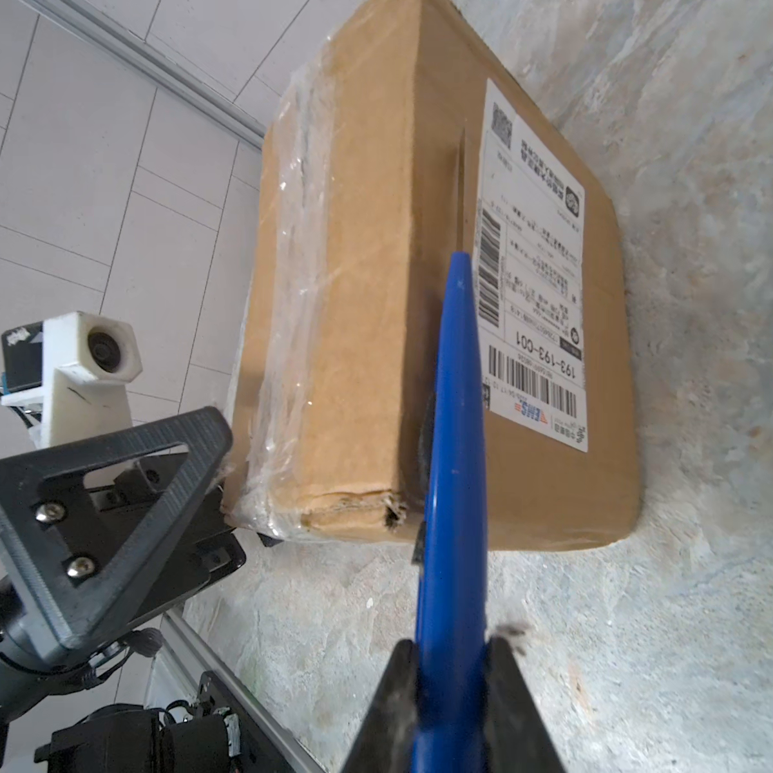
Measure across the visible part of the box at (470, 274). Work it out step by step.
Real size ≈ 19.4 cm
Opposite edges: (255, 263), (623, 282)
Size in the image = √((623 - 255)² + (282 - 263)²) = 368 px
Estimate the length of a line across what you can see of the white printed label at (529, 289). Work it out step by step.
Real size ≈ 13.1 cm
Opposite edges: (528, 127), (531, 428)
Size in the image = √((531 - 528)² + (428 - 127)²) = 301 px
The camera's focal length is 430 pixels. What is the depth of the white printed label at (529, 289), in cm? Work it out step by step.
Depth = focal length · real size / size in the image = 430 · 13.1 / 301 = 18.7 cm
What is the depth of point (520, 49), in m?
0.350
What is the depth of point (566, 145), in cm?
22.5
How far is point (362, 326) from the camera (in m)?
0.143
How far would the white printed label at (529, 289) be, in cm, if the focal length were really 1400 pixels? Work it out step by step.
Depth = focal length · real size / size in the image = 1400 · 13.1 / 301 = 60.9 cm
